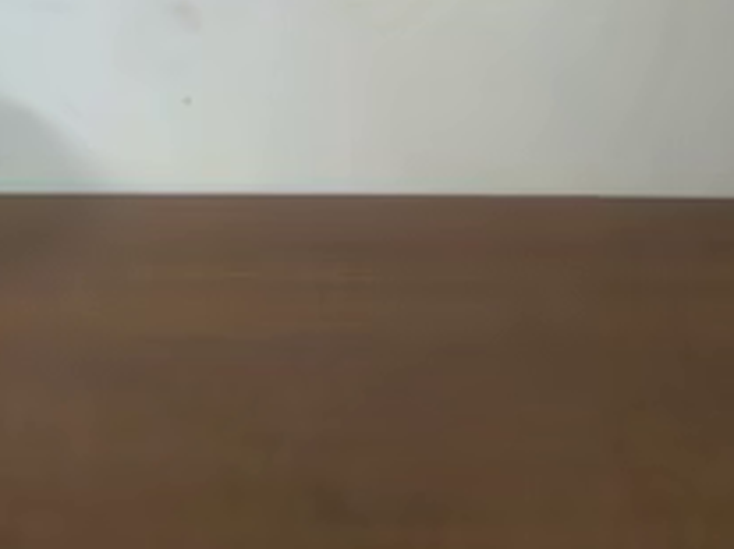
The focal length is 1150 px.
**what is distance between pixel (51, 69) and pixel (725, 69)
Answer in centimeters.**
Close to 35.1 centimeters.

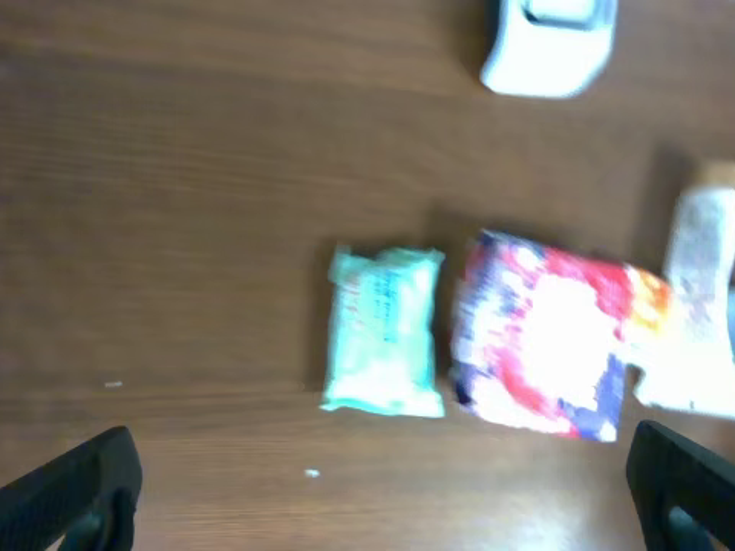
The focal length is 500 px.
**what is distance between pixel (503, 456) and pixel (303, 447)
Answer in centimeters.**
Close to 15.7 centimeters.

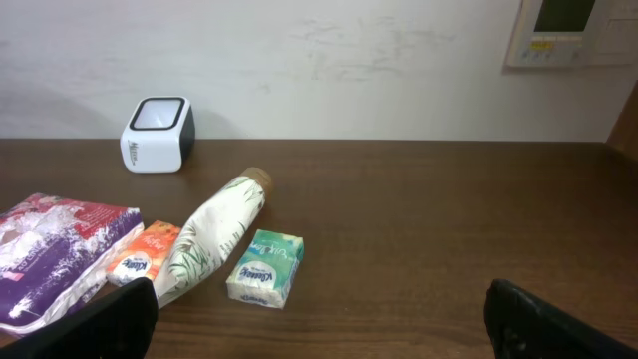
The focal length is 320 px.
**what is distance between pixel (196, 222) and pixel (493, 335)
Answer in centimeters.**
Close to 27.5 centimeters.

